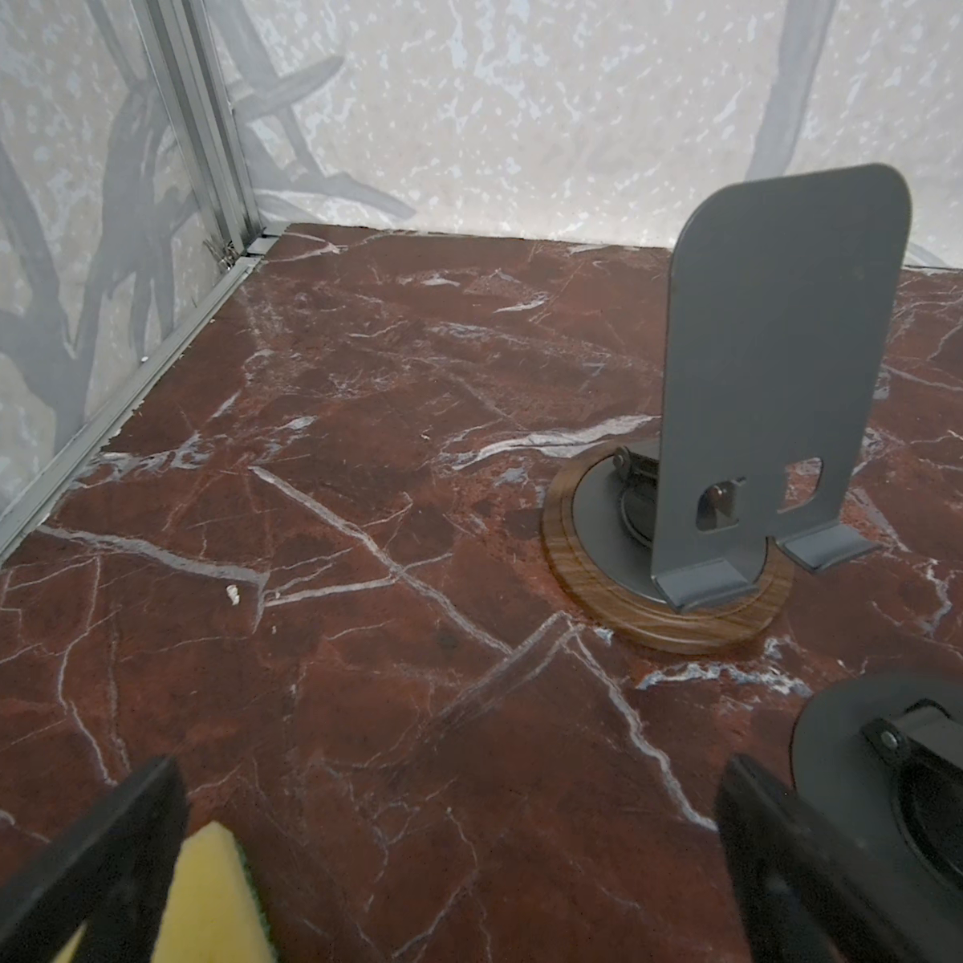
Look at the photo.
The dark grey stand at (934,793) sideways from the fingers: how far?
right by 13.5 centimeters

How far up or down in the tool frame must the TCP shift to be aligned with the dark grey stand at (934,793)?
down by 5.2 centimeters

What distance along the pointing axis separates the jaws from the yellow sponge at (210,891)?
1.3 centimeters

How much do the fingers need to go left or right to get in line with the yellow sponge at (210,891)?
left by 5.7 centimeters

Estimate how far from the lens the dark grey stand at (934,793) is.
14.9 centimeters

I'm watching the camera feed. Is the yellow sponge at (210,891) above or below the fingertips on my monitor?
below

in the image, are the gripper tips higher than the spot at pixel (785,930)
yes

